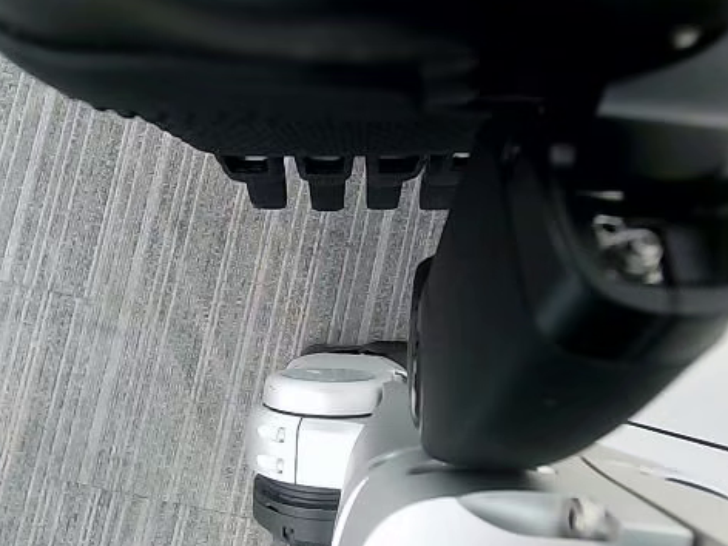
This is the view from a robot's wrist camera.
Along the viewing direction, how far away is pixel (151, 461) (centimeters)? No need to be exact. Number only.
57
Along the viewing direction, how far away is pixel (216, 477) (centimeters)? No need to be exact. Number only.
58
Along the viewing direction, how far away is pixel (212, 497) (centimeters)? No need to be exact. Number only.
58
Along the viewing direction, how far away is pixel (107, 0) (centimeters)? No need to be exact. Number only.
4
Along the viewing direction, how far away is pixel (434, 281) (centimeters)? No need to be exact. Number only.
8
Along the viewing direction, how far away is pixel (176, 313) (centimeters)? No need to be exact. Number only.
59
